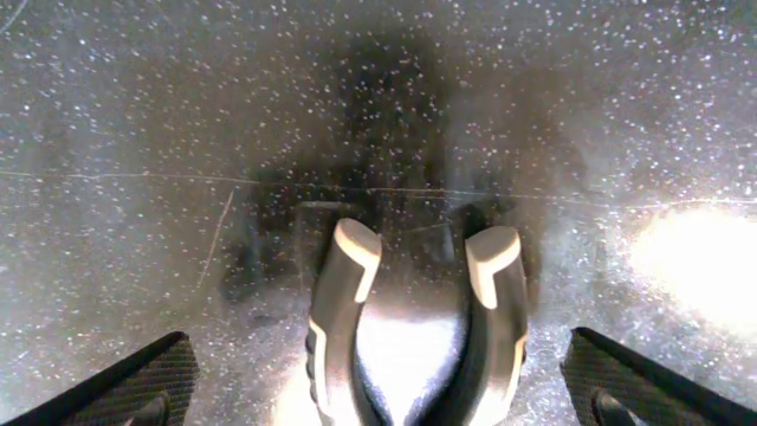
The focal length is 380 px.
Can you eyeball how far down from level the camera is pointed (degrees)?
71°
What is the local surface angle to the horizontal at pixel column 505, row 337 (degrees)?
6°
